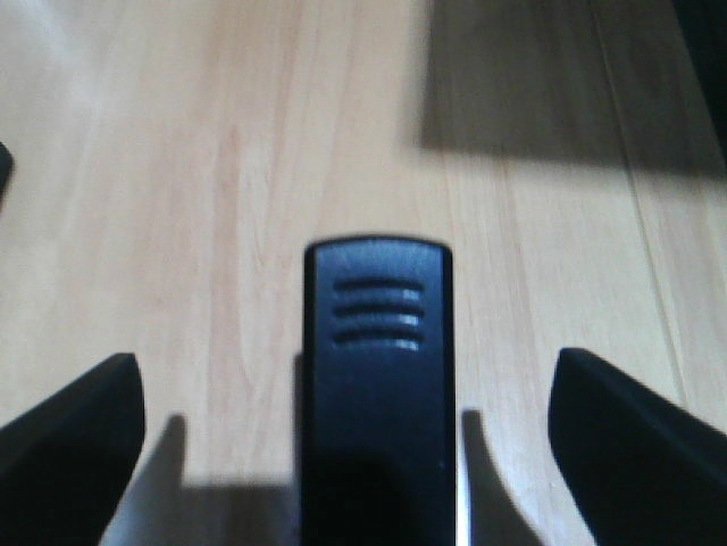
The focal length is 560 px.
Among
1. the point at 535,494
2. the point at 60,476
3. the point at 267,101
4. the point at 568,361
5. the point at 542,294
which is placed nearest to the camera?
the point at 60,476

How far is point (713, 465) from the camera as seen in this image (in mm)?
75

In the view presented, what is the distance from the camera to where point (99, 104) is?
250mm

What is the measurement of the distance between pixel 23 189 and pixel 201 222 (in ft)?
0.253

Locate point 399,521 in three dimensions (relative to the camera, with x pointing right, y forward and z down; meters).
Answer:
(0.010, 0.107, 0.051)

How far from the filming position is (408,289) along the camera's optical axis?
4.66 inches

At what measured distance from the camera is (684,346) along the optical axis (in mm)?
199

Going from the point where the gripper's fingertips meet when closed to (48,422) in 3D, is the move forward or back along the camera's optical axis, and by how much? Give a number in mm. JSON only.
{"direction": "back", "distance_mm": 33}

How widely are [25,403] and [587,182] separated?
0.224 meters

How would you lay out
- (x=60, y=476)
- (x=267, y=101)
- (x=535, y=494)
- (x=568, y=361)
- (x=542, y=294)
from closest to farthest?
(x=60, y=476) → (x=568, y=361) → (x=535, y=494) → (x=542, y=294) → (x=267, y=101)

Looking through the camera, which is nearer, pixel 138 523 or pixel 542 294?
pixel 138 523

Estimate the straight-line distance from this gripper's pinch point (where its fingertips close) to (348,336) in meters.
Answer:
0.013

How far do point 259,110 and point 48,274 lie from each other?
107 millimetres

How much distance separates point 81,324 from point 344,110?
13.5cm

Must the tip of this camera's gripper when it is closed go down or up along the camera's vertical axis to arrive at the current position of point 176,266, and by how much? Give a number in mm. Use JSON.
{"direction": "up", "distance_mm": 24}

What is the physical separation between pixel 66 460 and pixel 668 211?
220 mm

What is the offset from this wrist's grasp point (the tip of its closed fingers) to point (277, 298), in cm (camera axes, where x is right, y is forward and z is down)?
(-2.6, 8.7, -1.3)

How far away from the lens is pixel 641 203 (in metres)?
0.223

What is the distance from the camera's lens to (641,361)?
0.648ft

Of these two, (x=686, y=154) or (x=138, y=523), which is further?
(x=686, y=154)

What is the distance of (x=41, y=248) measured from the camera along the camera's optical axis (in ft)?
0.723

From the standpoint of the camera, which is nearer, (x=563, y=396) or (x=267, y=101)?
(x=563, y=396)

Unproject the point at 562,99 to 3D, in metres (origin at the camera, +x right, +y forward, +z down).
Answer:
(0.093, 0.246, -0.066)

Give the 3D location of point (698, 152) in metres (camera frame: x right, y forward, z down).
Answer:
(0.144, 0.233, -0.041)

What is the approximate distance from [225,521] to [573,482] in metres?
0.113

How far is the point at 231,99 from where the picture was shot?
248 millimetres

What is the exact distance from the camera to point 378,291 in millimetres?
119
